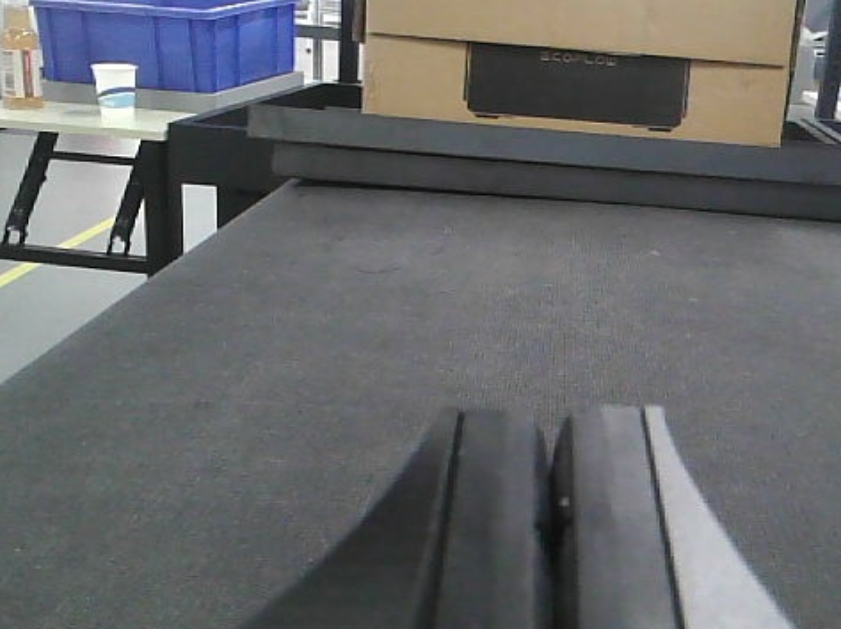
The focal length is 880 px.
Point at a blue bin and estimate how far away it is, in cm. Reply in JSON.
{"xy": [166, 32], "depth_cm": 146.0}
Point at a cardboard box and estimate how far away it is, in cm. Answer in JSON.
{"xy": [582, 27], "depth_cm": 93.1}
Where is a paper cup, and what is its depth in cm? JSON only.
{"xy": [116, 91], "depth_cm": 141.2}
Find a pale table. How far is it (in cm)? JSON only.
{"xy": [57, 112], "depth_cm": 142.1}
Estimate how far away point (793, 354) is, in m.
0.60
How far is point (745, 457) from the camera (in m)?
0.47
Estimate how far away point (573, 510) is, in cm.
9.1
